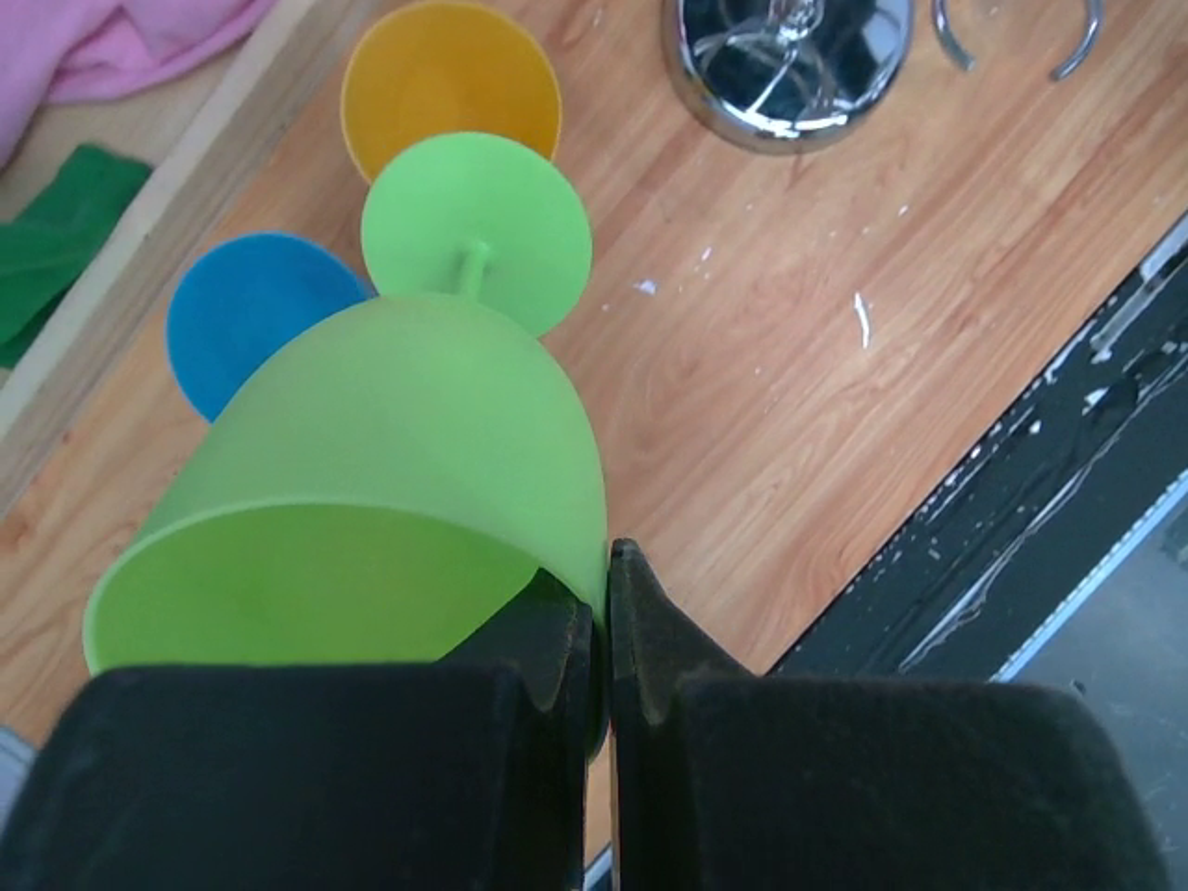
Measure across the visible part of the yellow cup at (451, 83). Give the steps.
Real size: about 8.1 cm
Edges: (342, 96), (554, 72)
Apparent size = sqrt((554 - 342)^2 + (96 - 72)^2) = 213 px
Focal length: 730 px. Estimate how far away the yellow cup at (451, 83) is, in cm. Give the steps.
Depth = focal length * real size / apparent size = 730 * 8.1 / 213 = 27.8 cm
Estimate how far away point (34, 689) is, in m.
0.461
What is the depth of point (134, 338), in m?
0.436
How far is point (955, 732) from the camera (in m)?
0.033
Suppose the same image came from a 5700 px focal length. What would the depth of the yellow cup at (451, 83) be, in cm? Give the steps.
Depth = focal length * real size / apparent size = 5700 * 8.1 / 213 = 216.8 cm
